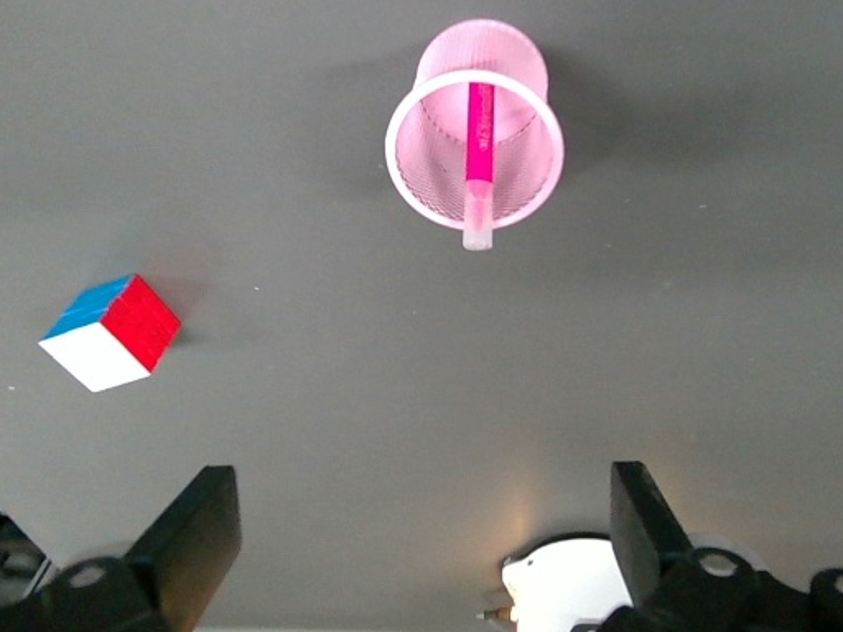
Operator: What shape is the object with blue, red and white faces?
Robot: It is a cube.
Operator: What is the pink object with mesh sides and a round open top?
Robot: A pink mesh pen cup
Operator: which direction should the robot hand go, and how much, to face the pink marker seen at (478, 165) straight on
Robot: Just 2 cm right and 10 cm up.
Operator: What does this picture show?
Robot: A grey surface with a colourful cube, a round container holding a marker, and a partly visible white object near the black gripper fingers at the bottom.
